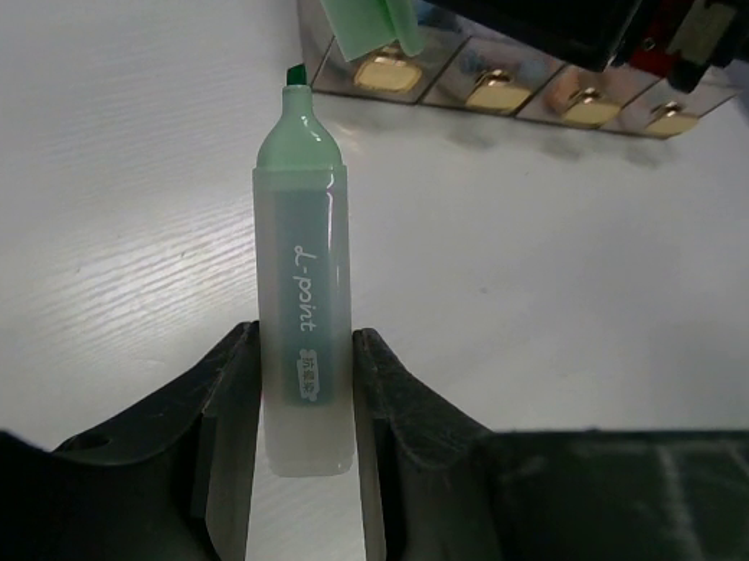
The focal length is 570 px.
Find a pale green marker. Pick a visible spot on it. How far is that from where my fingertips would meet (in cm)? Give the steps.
Where the fingertips would meet: pixel (307, 337), depth: about 14.9 cm
Pale green marker: pixel (301, 174), depth: about 13.9 cm
Forward = object depth - fingertip depth = 13.9 - 14.9 = -1.0 cm
Right of the fingertips: about -0.1 cm
Down from the fingertips: about -4.1 cm
Distance = sqrt(forward^2 + right^2 + down^2) = sqrt((-1.0)^2 + (-0.1)^2 + (-4.1)^2) = 4.2 cm
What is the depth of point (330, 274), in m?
0.14
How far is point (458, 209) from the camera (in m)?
0.36
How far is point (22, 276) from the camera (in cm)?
25.9
